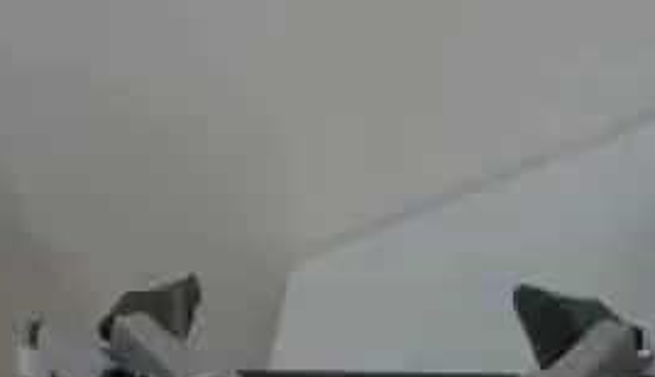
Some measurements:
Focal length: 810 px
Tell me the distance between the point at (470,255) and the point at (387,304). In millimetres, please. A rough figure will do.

80

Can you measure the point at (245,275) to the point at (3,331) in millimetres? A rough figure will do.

293

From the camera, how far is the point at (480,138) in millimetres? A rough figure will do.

751

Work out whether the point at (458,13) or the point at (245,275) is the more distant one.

point at (245,275)

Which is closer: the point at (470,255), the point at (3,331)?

point at (470,255)

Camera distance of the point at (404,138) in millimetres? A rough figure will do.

759

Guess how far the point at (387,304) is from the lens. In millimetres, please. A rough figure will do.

684

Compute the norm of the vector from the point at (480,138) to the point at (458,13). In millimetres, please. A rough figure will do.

122

